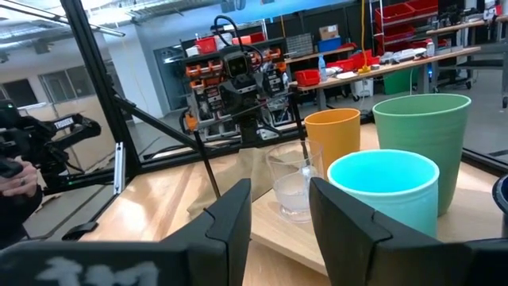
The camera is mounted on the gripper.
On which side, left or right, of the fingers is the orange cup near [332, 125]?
Right.
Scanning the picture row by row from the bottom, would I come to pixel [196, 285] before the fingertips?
Yes.
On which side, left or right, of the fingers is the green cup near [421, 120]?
Right.
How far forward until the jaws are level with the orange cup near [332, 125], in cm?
About 21.6 cm.
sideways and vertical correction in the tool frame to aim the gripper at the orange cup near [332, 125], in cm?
Right 8.6 cm, then down 3.6 cm.
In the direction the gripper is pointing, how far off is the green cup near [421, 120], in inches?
About 4.9 in.
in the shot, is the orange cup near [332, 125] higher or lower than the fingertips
Higher.
